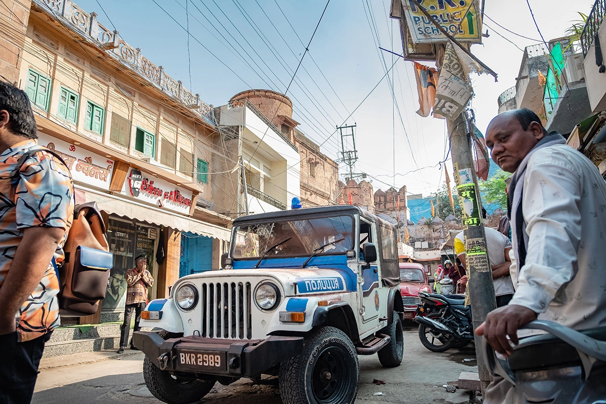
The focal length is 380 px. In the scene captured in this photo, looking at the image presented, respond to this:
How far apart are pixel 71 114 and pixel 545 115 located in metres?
13.9

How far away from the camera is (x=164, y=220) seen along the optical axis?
8.88 meters

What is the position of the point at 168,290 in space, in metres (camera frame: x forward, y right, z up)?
(10.86, -3.88, -2.56)

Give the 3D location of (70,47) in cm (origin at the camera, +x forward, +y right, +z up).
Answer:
(912, -563, 375)

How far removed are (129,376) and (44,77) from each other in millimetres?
6892

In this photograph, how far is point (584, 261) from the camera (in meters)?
1.33

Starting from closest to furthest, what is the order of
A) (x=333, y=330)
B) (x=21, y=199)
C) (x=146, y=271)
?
(x=21, y=199) < (x=333, y=330) < (x=146, y=271)

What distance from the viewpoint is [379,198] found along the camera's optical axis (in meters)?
39.4

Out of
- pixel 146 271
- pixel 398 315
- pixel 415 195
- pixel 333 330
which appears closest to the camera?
pixel 333 330

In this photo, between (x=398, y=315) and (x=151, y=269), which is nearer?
(x=398, y=315)

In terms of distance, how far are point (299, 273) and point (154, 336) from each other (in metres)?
1.43

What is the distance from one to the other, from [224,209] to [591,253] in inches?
549

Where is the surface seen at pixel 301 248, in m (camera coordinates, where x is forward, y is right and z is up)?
(4.65, -0.02, -0.57)

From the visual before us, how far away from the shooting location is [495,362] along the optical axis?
132 cm

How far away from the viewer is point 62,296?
171cm

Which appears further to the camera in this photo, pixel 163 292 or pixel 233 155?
pixel 233 155

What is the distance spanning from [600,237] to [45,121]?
8.41m

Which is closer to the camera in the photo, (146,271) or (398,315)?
(398,315)

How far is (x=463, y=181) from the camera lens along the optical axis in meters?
3.99

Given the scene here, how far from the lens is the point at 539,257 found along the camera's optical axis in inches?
48.1

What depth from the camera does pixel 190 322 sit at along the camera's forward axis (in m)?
3.63

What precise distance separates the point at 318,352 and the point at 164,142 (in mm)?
10494

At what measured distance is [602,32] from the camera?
23.5ft
